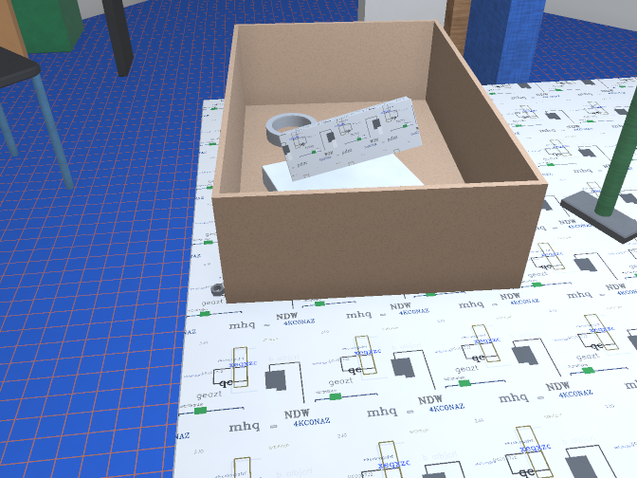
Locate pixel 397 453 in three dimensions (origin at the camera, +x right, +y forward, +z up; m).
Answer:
(0.082, 0.622, -0.223)

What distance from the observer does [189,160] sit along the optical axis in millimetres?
2340

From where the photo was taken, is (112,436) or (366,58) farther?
(112,436)

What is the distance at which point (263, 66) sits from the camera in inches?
47.76

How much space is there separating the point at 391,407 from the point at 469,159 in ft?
1.588

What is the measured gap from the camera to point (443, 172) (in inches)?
41.36

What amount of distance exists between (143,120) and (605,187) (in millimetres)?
2127

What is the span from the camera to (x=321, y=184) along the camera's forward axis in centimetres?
95.8

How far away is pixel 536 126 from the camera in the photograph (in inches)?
46.80

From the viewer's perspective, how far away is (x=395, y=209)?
72.1 cm

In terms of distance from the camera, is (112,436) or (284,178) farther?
(112,436)

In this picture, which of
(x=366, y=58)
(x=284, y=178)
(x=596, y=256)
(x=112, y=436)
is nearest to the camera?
(x=596, y=256)

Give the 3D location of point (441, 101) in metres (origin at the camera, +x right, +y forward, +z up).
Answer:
(0.237, 1.152, 0.266)

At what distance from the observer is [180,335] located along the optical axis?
1619mm

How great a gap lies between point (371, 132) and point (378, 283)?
0.787 feet

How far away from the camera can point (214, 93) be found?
111.20 inches

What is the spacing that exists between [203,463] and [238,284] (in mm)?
237

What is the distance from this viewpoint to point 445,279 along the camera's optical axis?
2.619ft

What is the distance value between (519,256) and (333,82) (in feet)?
2.044

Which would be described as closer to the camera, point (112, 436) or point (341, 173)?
point (341, 173)

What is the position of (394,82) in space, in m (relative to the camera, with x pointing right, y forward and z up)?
(0.160, 1.251, 0.328)

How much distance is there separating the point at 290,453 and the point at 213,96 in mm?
2396

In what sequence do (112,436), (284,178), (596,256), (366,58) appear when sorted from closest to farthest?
(596,256)
(284,178)
(366,58)
(112,436)
